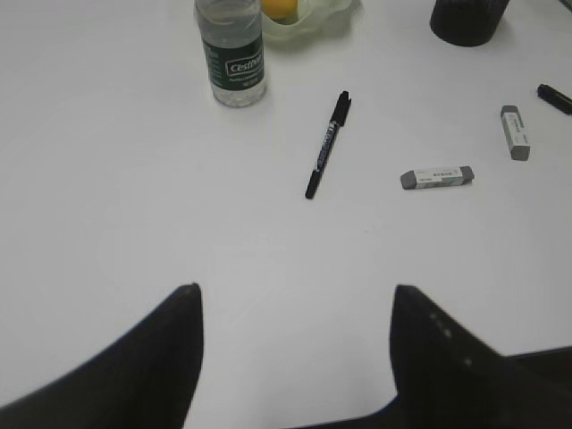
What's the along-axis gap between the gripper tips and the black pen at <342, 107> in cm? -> About 36.2 cm, forward only.
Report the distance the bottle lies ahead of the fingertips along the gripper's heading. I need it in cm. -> About 31.6 cm, forward only.
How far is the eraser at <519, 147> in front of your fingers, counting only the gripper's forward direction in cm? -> Roughly 32.0 cm ahead of the tips.
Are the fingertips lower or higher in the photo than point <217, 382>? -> In the photo, the fingertips appear higher than point <217, 382>.
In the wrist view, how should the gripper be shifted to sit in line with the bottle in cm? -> Roughly 5.5 cm to the left and 7.8 cm up.
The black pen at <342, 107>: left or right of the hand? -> Right, judging by the image.
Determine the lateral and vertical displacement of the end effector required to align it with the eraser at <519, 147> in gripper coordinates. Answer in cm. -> Aligning the claw with the eraser at <519, 147> in gripper coordinates takes 22.2 cm to the right and 3.5 cm down.
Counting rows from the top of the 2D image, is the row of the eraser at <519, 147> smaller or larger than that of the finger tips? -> The row number is smaller for the eraser at <519, 147>.
